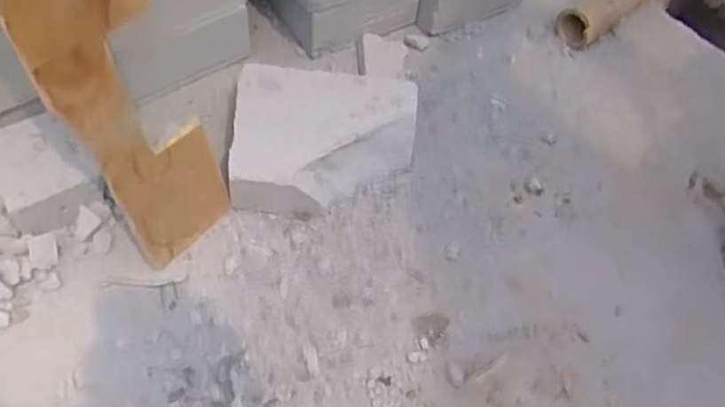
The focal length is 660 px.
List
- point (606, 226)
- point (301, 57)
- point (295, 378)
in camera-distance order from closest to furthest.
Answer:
point (295, 378), point (606, 226), point (301, 57)

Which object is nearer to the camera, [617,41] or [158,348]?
[158,348]

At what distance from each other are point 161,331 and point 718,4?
192.5cm

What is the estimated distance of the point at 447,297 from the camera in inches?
33.09

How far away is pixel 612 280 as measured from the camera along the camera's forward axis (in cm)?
88.7

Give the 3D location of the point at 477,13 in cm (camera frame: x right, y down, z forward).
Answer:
(19.8, -32.6, 112.1)

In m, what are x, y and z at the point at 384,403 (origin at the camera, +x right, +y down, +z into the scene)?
(0.026, 0.229, 0.769)

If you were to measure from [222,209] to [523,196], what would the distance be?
421 mm

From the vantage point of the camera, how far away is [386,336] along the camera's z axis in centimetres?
81.3

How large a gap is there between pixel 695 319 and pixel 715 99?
40.3cm

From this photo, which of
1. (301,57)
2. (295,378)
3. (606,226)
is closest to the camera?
(295,378)

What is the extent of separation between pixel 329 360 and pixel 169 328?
0.20m

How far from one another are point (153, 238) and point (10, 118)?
0.839ft

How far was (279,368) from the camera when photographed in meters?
0.78

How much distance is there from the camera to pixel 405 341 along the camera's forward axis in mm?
810

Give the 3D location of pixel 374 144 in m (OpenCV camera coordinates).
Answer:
(0.016, -0.081, 0.902)

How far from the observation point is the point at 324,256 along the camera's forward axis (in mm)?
869

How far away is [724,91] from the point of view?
106.4 cm

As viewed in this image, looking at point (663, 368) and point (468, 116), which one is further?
point (468, 116)

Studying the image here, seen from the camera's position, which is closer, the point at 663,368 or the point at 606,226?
the point at 663,368

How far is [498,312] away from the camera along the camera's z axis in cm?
83.5

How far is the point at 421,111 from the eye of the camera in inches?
40.34

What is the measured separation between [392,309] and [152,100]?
1.567 feet
